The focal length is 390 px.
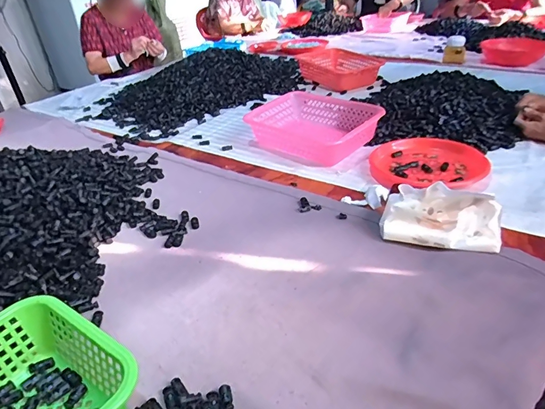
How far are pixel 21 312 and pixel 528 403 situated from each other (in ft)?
1.904

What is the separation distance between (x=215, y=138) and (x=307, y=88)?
63.3 cm

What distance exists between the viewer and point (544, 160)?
0.884 meters

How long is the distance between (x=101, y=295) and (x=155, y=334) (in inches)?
4.92

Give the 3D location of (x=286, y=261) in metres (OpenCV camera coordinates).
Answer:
(0.022, 0.091, 0.618)

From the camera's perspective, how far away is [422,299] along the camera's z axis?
0.507 meters

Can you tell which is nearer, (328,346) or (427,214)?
(328,346)

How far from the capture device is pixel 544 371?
1.410 feet

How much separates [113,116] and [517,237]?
1.323 meters

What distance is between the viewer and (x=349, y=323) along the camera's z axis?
496 millimetres

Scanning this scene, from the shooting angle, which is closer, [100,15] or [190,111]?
[190,111]

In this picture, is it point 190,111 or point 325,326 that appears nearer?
point 325,326

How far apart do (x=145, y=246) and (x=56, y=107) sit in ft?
4.084

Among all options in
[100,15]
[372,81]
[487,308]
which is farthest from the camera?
[100,15]

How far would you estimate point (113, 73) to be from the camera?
2151 mm

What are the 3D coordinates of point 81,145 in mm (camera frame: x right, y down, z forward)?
(-605, -188, 1220)

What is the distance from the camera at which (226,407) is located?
41.3 cm

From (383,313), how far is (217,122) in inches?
35.97

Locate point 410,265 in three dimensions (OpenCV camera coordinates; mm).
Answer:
(204, 90, 569)

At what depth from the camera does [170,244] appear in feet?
2.223

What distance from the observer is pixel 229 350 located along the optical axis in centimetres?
48.2

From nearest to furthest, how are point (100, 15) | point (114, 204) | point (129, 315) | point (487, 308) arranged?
point (487, 308), point (129, 315), point (114, 204), point (100, 15)

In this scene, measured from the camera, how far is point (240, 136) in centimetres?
111.8
